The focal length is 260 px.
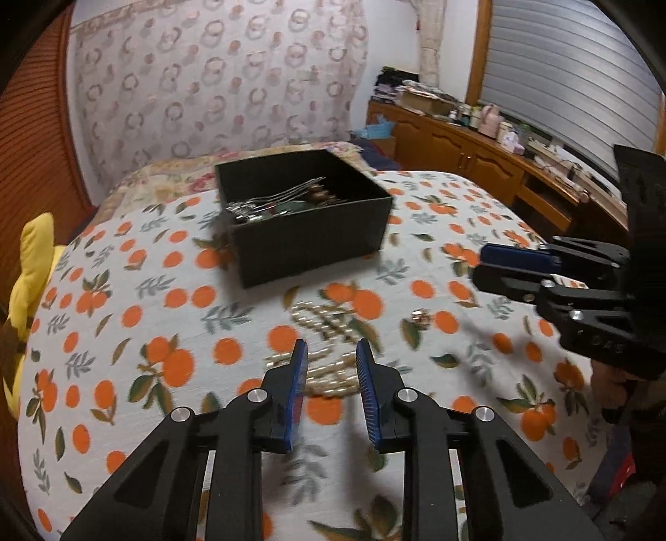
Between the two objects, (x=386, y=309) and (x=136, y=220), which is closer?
(x=386, y=309)

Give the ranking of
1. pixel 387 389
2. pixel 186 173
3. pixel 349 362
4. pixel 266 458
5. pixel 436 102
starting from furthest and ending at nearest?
pixel 436 102 → pixel 186 173 → pixel 349 362 → pixel 266 458 → pixel 387 389

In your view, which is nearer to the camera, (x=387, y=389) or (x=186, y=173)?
(x=387, y=389)

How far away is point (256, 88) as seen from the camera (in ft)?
4.759

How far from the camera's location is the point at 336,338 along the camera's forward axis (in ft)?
0.548

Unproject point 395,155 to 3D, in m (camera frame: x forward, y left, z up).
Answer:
(1.817, -0.501, 1.021)

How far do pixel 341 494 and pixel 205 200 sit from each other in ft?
1.060

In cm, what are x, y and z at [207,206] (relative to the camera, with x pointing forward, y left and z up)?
(26.8, 14.8, 9.1)

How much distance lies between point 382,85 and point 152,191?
1982mm

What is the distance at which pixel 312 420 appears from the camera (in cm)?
12.7

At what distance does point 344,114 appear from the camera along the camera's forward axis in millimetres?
1853

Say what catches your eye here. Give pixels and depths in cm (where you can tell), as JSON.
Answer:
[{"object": "small gold ring", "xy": [420, 317]}, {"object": "square black jewelry box", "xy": [307, 217], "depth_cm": 16.8}]

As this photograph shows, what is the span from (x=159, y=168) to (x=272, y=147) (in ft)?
3.649

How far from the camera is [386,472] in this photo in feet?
0.356

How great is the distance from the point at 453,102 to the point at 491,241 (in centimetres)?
179.1

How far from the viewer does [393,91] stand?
1.640m

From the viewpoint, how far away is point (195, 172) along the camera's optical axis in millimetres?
1018

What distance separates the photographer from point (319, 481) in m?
0.103
